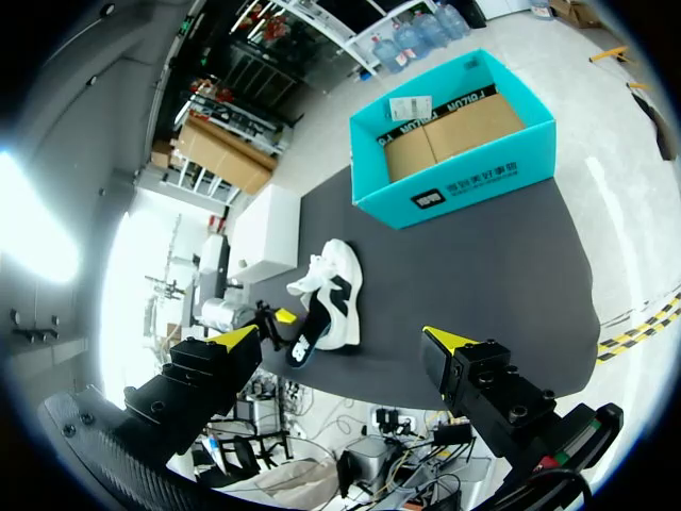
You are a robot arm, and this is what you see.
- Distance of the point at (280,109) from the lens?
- 417.8 cm.
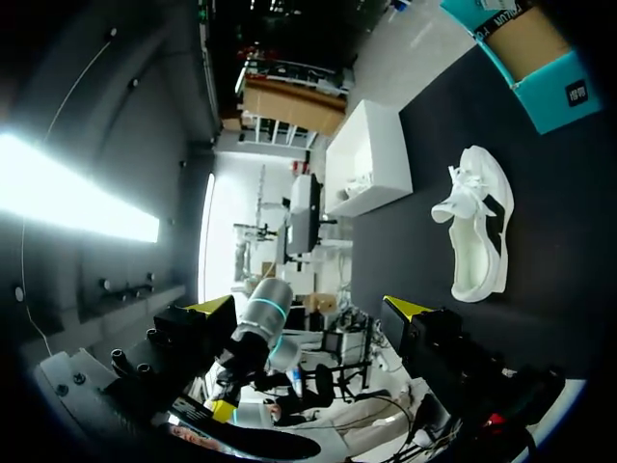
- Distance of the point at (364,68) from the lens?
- 226.0 cm.
